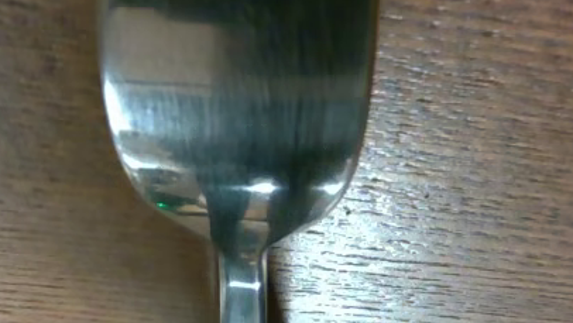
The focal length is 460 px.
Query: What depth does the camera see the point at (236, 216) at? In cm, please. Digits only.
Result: 6.8
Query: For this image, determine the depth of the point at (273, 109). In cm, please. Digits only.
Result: 6.1
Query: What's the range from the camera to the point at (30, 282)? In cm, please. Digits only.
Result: 8.0
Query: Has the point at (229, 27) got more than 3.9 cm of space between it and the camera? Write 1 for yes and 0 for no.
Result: 1
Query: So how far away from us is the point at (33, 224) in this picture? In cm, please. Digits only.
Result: 7.3
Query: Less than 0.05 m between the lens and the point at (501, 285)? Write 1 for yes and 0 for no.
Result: 0
